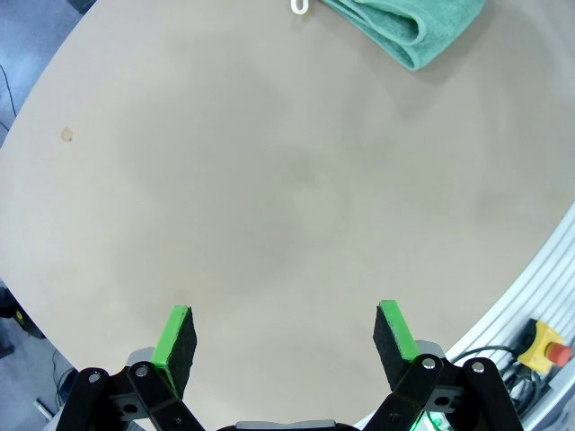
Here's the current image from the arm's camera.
* **pixel 356,247 range from camera:** 31.4 cm
* **distance between pixel 356,247 and pixel 127,49:** 32.3 cm
* **pixel 127,49 camera distance:** 29.3 cm
* **depth of pixel 92,150:** 31.2 cm
* **line length pixel 456,154 to pixel 421,373:** 27.1 cm
* **pixel 456,154 compared to pixel 421,373, nearer:** pixel 421,373
* **pixel 439,362 depth value:** 9.0 cm
